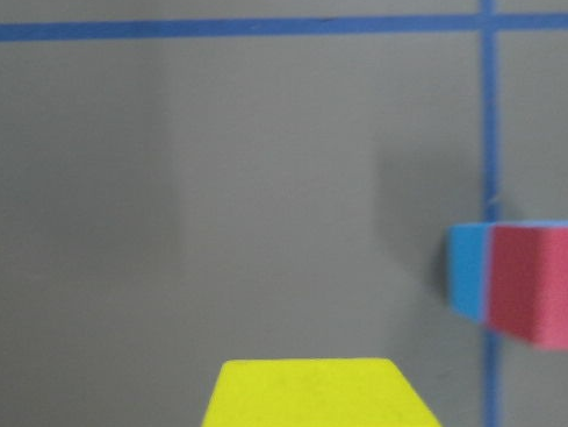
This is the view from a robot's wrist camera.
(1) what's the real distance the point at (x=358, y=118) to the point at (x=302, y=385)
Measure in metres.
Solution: 0.216 m
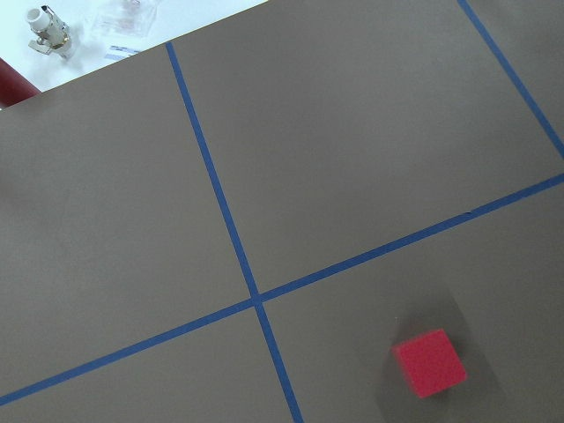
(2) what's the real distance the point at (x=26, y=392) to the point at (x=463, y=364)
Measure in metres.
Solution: 0.498 m
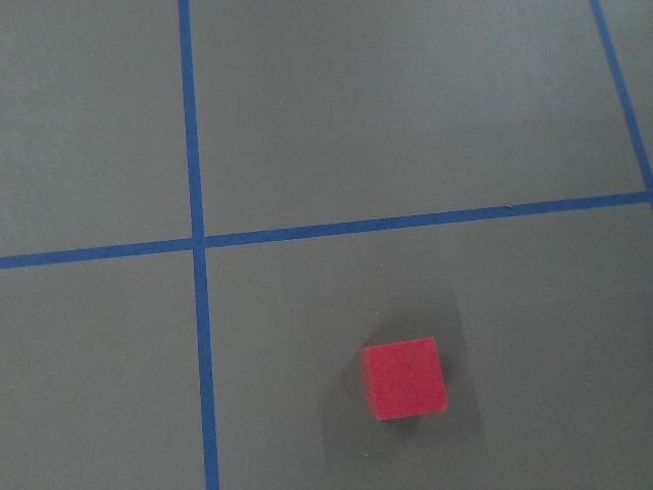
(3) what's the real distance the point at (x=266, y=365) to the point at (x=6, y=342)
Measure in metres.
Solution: 0.214 m
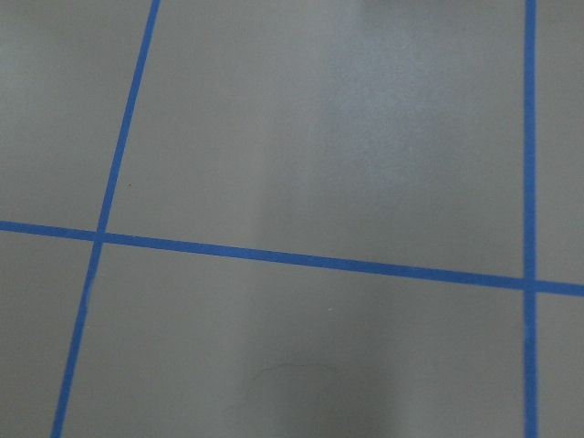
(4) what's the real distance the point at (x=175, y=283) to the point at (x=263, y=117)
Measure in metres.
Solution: 0.193 m
